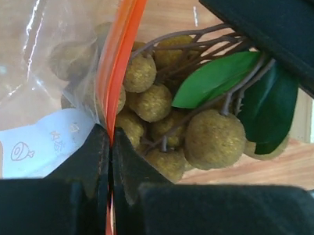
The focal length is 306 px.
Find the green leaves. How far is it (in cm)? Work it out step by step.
Position in the image: (216, 78)
Opposite edges: (173, 99), (258, 56)
Apparent size = √((258 − 173)² + (99 − 56)²) = 95 px
Real size ≈ 4.1 cm
Distance = focal length × real size ÷ apparent size = 306 × 4.1 ÷ 95 = 13.2 cm
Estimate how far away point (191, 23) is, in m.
0.403
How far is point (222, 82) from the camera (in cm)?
13.5
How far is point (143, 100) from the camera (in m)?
0.155
